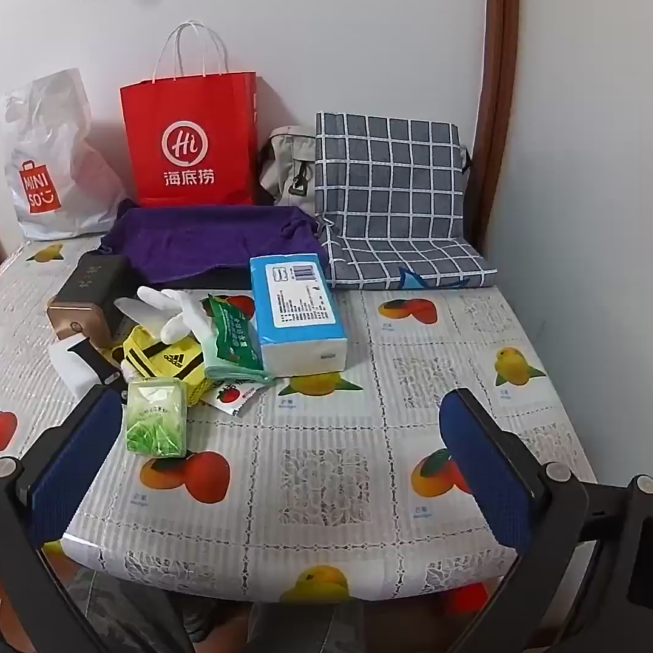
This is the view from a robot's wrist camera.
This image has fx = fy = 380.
Kindly provide the distance between the white plastic bag at x=66, y=190 and the blue tissue pack at x=302, y=338.
(A) 50.7 cm (B) 31.1 cm
A
The blue tissue pack at x=302, y=338 and the white plastic bag at x=66, y=190: which is further from the camera?
(A) the white plastic bag (B) the blue tissue pack
A
the blue tissue pack at x=302, y=338 how wide
(A) 12.4 cm (B) 8.9 cm (C) 17.4 cm
B
